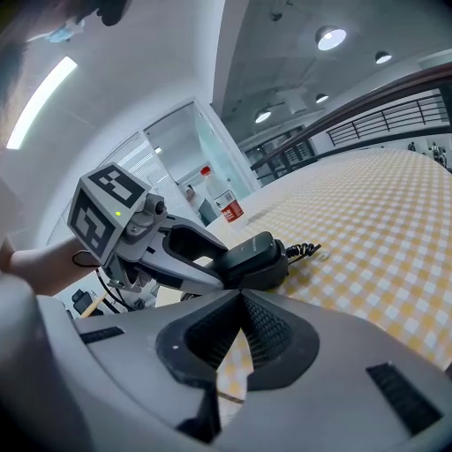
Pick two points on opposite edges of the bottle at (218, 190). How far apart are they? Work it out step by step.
Real span ≈ 19.2 cm
Edges: (204, 167), (237, 218)
Span in the image = sqrt((237 - 204)^2 + (218 - 167)^2) = 61 px
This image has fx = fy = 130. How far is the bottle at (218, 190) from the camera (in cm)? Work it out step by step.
Depth = focal length * real span / span in the image = 130 * 19.2 / 61 = 40.9 cm
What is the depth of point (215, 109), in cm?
173.6
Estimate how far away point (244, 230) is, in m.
0.40
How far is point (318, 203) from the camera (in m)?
0.28
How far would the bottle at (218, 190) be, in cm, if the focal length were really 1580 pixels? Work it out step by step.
Depth = focal length * real span / span in the image = 1580 * 19.2 / 61 = 497.3 cm
